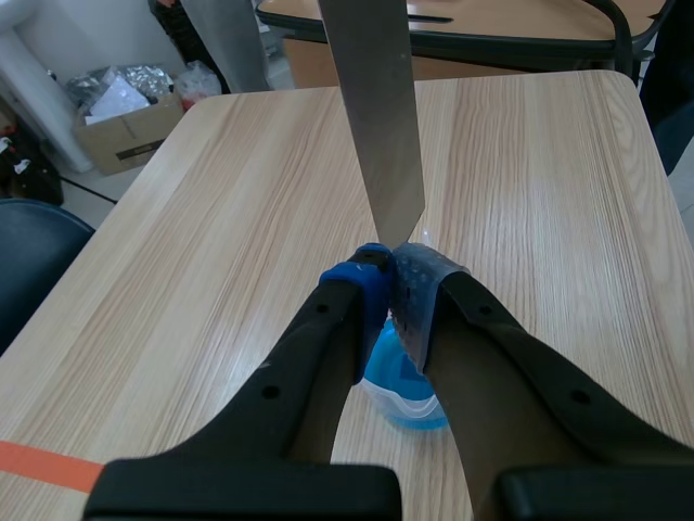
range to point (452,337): 0.097 meters
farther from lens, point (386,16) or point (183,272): point (183,272)
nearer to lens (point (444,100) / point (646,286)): point (646,286)
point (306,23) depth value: 0.767 meters
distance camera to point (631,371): 0.290 meters
